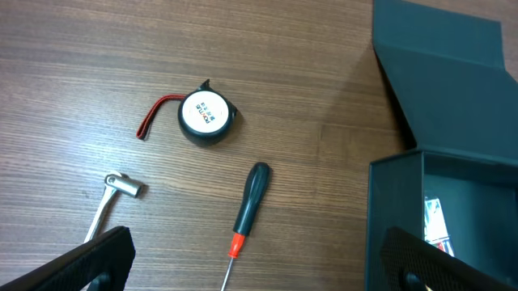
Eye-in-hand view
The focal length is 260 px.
In the camera's view, which way, left or right, should the round black tape measure @ (207,113) be pushed to move it toward the gripper?
Right
Would you agree or disagree with calling it a mistake to say the round black tape measure @ (207,113) is left of the gripper from the camera's view?
Disagree
